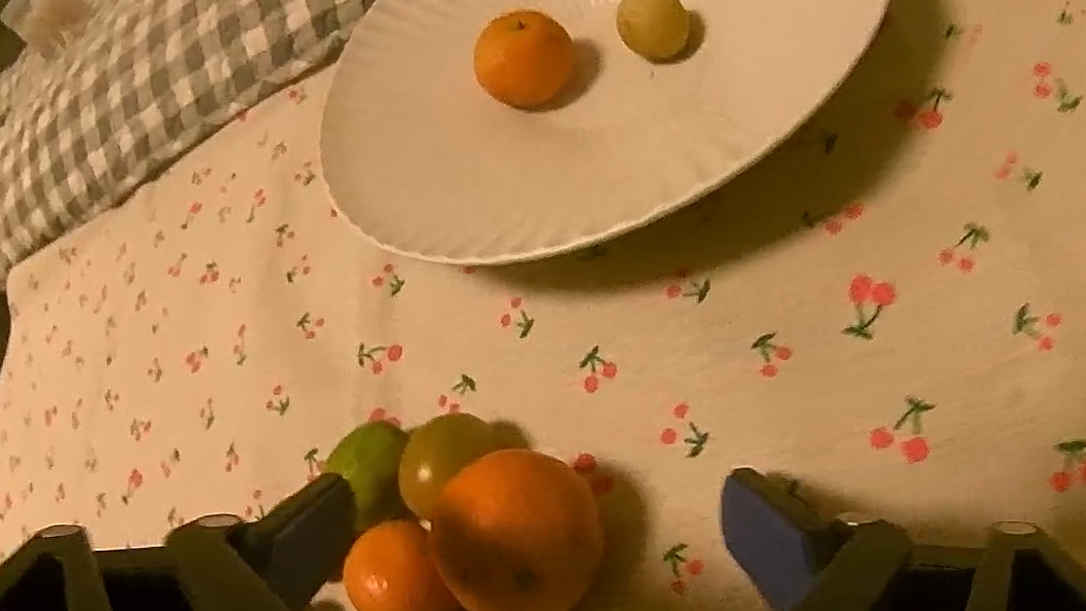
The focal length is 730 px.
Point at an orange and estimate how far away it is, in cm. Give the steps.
Position in the image: (515, 525)
Edges: (430, 538), (603, 538)
Size in the image = 603 − 430 = 173 px
Real size ≈ 4.0 cm
Depth = focal length × real size ÷ size in the image = 730 × 4.0 ÷ 173 = 16.9 cm
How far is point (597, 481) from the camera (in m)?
0.186
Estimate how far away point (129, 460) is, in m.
0.297
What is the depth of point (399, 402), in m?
0.231
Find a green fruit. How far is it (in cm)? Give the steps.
Position in the image: (450, 442)
Edges: (401, 496), (476, 416)
Size in the image = √((476 − 401)² + (496 − 416)²) = 110 px
Real size ≈ 3.0 cm
Depth = focal length × real size ÷ size in the image = 730 × 3.0 ÷ 110 = 19.9 cm
